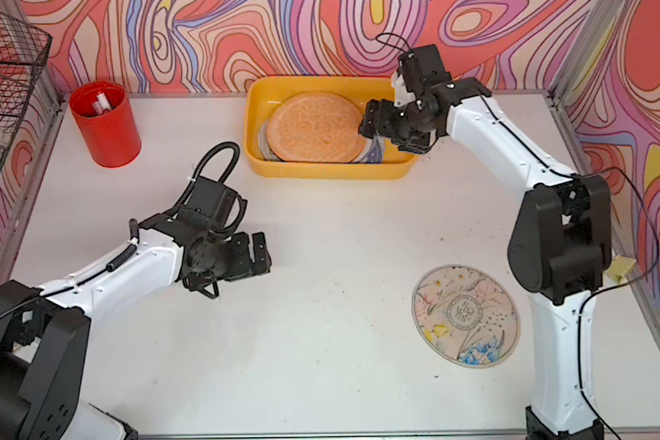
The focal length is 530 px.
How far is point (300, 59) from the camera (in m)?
1.20
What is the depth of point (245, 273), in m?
0.80
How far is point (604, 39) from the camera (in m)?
1.11
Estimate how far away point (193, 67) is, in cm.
121.0
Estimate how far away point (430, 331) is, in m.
0.88
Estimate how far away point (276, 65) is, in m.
1.21
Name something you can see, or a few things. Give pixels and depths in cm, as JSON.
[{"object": "beige wave pattern coaster", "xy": [463, 314], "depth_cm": 89.8}, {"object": "red cylindrical cup", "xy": [105, 113], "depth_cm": 102.0}]
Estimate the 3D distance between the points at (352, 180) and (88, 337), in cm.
69.4
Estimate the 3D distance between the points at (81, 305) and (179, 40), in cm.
78.1
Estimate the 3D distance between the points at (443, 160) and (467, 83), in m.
0.41
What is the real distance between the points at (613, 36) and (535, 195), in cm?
69.9
